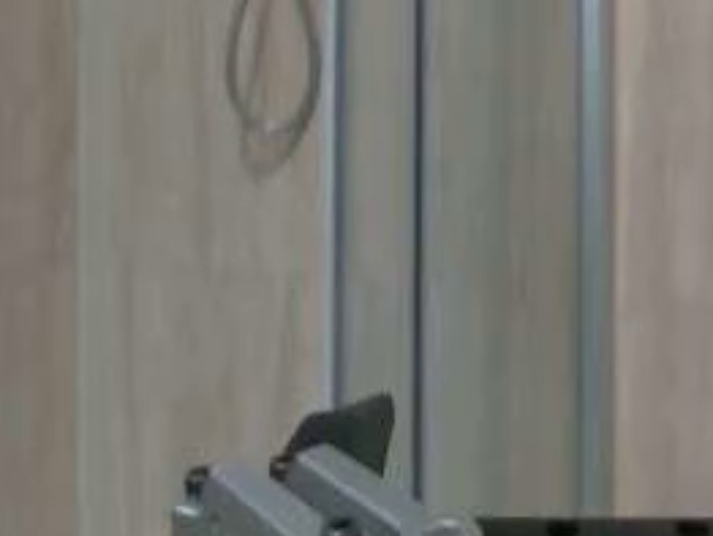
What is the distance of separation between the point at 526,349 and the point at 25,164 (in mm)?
781

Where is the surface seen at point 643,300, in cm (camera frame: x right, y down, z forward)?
(31.3, 2.9, 93.8)

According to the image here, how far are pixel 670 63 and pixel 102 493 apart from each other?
906 millimetres

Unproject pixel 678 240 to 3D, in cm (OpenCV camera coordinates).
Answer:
(34.6, -1.9, 91.2)

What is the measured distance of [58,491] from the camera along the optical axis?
4.709 feet

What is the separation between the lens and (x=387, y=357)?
2.229ft

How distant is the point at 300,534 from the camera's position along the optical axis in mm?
140

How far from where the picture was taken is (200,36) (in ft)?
4.03

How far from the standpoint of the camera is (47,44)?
135.9 cm

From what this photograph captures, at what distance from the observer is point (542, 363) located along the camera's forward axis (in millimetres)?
941

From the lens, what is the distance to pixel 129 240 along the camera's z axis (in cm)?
131.3

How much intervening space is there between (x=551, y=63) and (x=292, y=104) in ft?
1.21

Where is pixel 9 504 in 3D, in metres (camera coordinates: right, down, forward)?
(-0.459, 0.236, 1.384)

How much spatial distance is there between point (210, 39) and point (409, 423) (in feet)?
2.15

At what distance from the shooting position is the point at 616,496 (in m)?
0.97

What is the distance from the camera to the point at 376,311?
2.208 feet
